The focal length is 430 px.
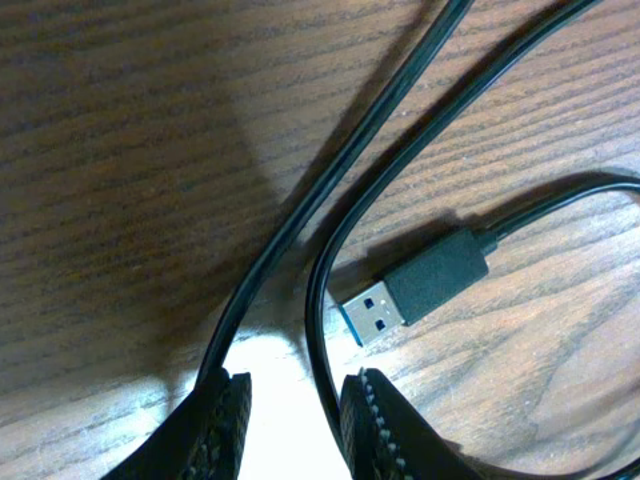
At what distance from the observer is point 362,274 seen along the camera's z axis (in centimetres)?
11.2

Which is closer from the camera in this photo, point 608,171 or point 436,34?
point 436,34

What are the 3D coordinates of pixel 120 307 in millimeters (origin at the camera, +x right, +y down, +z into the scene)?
(-44, 15, 92)

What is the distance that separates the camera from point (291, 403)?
0.115 m

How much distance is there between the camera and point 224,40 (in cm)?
8.6

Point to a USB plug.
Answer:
(420, 287)

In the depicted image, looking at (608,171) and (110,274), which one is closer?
(110,274)

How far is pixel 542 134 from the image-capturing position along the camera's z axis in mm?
121

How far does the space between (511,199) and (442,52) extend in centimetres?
4.6

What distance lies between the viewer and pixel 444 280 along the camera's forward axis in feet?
0.371

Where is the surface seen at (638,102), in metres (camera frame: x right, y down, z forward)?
(0.093, -0.040, 0.131)

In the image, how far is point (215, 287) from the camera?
3.90 inches

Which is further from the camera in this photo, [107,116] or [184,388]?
[184,388]

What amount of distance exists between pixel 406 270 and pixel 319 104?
0.149 ft

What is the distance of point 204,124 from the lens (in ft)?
0.292

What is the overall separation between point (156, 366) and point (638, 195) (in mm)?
151

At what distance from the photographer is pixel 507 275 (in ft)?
0.429

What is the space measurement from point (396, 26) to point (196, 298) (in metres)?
0.077
